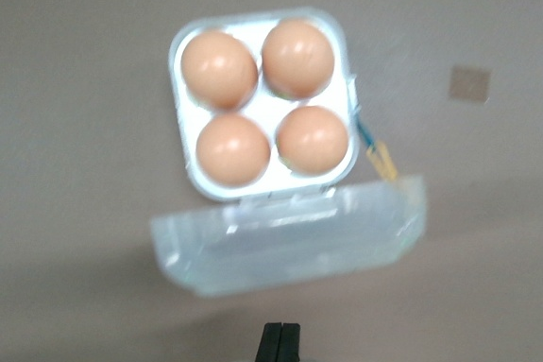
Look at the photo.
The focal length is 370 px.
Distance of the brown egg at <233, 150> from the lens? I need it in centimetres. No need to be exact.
Approximately 19 centimetres.
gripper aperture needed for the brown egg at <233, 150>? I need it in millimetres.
Approximately 38 millimetres.
